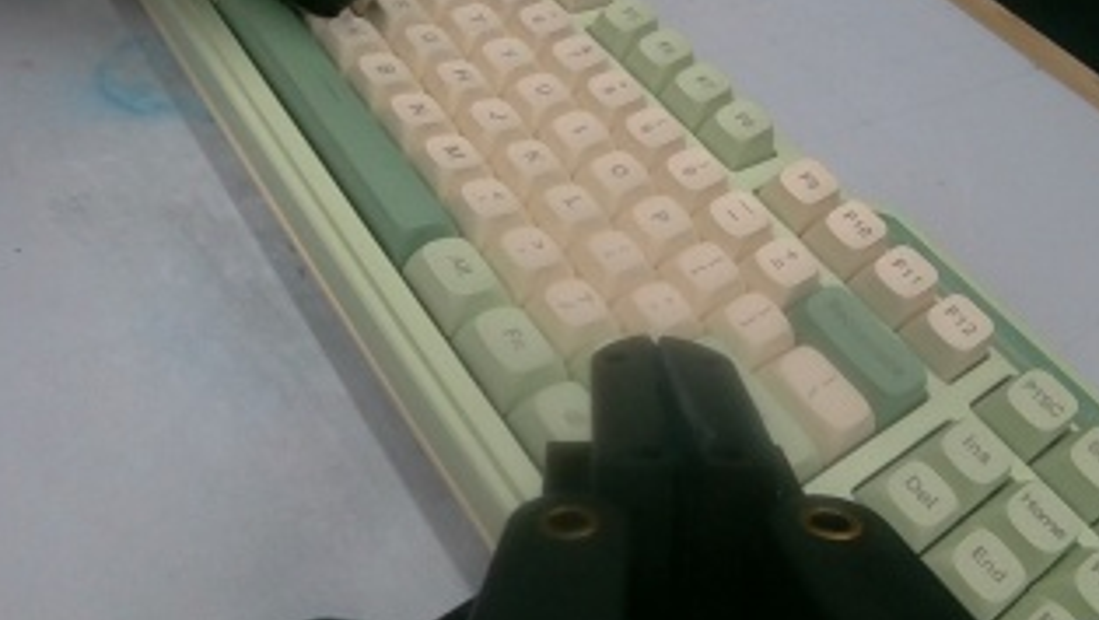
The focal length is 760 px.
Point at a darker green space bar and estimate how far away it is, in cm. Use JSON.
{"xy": [400, 211], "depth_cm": 18.3}
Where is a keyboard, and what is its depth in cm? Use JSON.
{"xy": [547, 197], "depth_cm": 19.5}
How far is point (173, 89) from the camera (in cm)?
23.0
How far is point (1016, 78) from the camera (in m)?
0.381
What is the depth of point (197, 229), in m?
0.201
